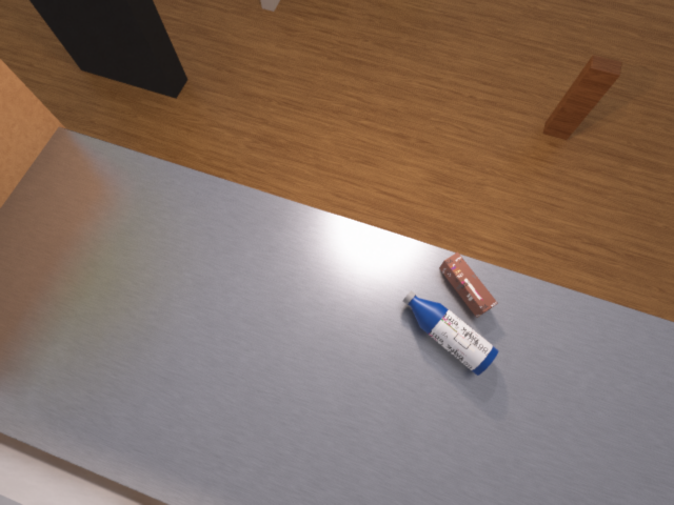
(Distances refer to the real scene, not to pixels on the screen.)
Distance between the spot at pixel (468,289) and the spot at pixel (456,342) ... 11.9 centimeters
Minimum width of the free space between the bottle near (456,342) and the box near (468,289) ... 4.0 centimeters
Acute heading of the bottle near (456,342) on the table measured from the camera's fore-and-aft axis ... 48 deg
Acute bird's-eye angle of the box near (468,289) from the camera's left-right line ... 58 deg
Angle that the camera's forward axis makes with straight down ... 21 deg
